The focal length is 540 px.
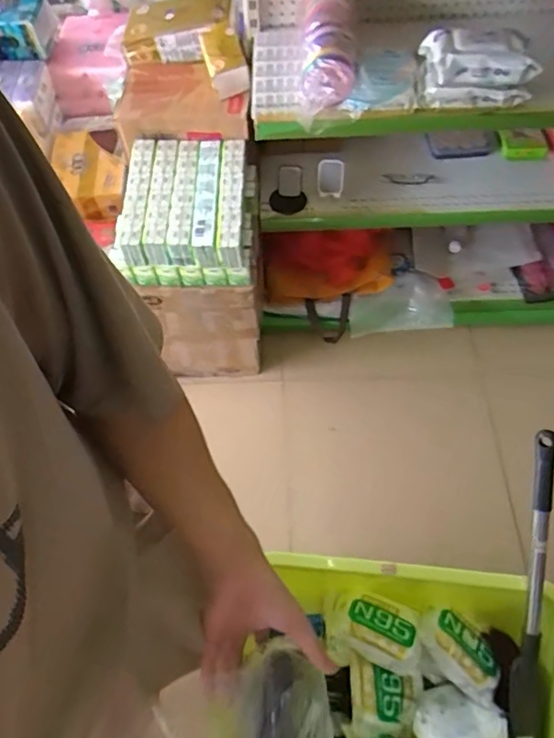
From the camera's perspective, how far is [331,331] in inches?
68.27

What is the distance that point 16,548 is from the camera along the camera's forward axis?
26.3 cm

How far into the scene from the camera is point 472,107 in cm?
112.1

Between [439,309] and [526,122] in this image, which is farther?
[439,309]

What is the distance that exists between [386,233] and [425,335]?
385mm

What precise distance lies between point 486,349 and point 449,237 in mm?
374

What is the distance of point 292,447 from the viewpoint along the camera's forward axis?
1610 millimetres

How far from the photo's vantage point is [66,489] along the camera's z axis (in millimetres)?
313

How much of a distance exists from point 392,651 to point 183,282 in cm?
85.8

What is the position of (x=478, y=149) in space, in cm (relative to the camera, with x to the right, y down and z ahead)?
(54.9, -60.1, 148.5)

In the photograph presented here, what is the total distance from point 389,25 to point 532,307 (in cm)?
93.4

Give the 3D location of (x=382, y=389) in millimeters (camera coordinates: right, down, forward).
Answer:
(332, 62, 1709)

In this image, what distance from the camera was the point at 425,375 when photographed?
170.4cm

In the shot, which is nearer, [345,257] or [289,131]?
[289,131]

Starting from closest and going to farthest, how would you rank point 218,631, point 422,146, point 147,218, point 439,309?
1. point 218,631
2. point 147,218
3. point 422,146
4. point 439,309

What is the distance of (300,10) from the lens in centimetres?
123.9

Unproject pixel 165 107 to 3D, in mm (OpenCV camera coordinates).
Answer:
(-276, -646, 1306)

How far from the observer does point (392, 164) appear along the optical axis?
141.5 centimetres

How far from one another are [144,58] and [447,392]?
127.9 centimetres

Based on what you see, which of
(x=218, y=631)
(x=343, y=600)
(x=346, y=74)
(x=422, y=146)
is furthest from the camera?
(x=422, y=146)

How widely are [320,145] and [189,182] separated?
425mm

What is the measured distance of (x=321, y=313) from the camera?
5.474ft

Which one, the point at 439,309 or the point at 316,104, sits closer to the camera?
the point at 316,104
